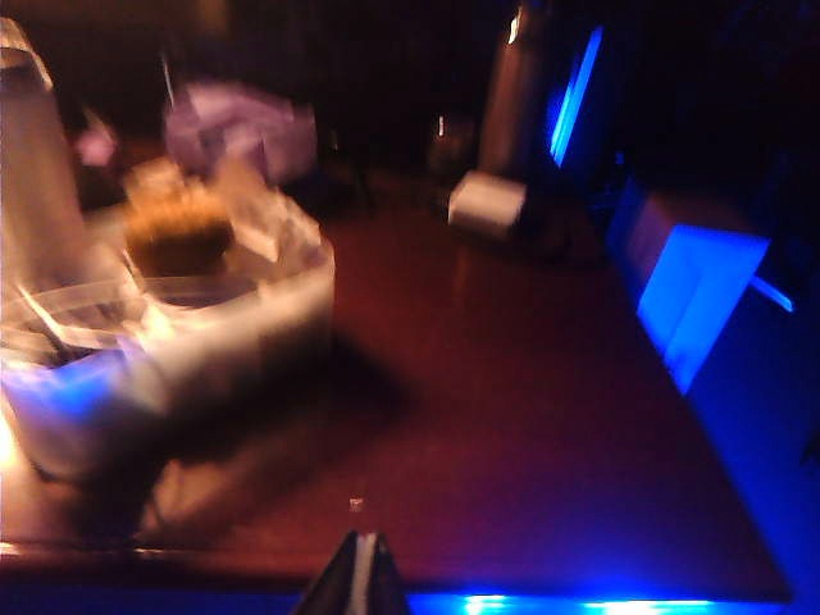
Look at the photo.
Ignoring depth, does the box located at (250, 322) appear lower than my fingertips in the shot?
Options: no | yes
no
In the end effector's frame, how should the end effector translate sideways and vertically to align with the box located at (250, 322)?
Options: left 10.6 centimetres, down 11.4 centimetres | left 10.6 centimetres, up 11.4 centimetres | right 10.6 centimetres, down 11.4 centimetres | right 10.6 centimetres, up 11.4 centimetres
left 10.6 centimetres, down 11.4 centimetres
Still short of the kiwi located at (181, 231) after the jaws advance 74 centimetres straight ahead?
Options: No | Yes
No
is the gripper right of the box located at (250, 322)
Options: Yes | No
Yes
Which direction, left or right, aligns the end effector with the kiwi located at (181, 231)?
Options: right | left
left
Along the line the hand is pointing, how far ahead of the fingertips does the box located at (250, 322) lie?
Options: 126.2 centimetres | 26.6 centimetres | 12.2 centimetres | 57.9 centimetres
26.6 centimetres
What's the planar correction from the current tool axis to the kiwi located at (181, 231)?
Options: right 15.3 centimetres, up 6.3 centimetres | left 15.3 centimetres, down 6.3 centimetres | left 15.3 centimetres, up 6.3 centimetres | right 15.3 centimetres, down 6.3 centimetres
left 15.3 centimetres, down 6.3 centimetres
